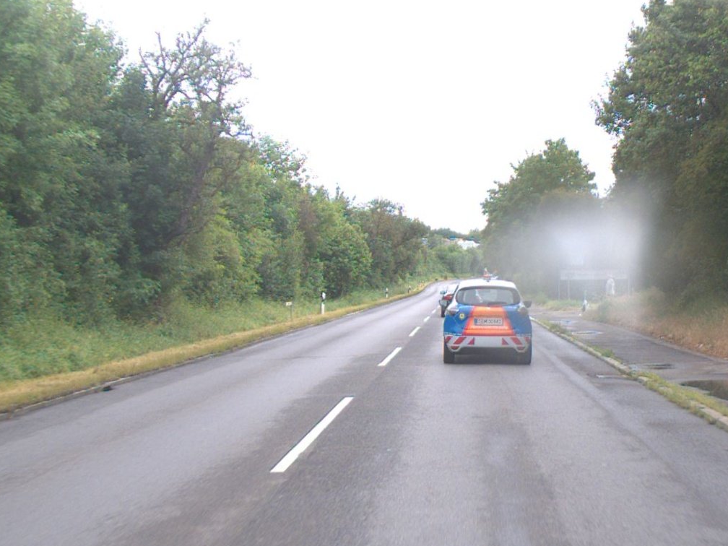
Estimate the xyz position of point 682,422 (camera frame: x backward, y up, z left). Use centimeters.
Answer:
(-1246, -157, -347)

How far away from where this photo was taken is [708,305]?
29.1m

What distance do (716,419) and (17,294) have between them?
18474mm

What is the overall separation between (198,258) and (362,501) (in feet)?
109

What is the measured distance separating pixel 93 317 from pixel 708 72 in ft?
56.6

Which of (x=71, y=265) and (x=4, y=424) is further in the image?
(x=71, y=265)

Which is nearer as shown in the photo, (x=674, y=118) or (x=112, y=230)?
(x=674, y=118)

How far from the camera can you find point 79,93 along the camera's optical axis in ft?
110

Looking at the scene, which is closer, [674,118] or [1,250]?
[1,250]

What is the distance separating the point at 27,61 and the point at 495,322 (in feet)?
42.6

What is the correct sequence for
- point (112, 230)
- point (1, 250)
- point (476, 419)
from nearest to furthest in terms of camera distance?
point (476, 419), point (1, 250), point (112, 230)

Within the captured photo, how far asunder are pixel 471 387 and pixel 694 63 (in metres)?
13.9

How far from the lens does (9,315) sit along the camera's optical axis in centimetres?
2711

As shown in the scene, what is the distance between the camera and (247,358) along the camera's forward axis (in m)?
26.1

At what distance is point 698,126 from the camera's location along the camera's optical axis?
3022cm

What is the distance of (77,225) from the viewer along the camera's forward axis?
33.1 metres

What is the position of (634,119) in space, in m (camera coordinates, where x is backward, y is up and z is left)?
(-32.61, 4.18, -7.68)

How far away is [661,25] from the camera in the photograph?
29125 millimetres

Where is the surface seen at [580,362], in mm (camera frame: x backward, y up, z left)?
(-21731, -1613, -4072)

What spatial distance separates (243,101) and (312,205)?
38681 mm

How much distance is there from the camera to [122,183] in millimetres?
33887

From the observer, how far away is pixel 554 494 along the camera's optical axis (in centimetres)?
831

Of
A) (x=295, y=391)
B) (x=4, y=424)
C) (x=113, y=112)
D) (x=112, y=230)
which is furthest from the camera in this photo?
(x=113, y=112)
